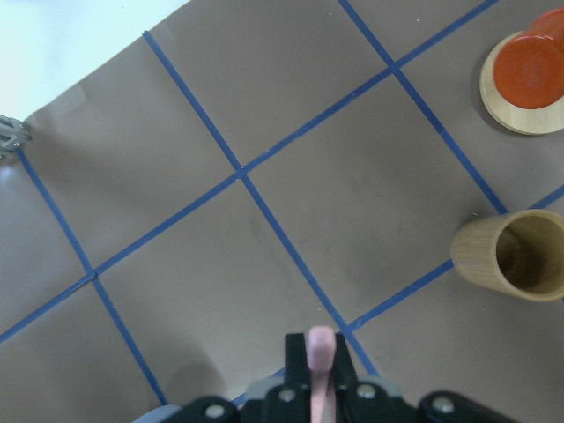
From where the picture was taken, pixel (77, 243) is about 55.0cm away.
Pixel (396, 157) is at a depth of 50.7cm.
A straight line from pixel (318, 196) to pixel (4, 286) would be 44.4cm long.
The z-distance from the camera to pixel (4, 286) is 55.8cm.
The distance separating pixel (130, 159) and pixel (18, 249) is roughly 20.0cm.
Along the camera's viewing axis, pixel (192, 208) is 53.4cm out.
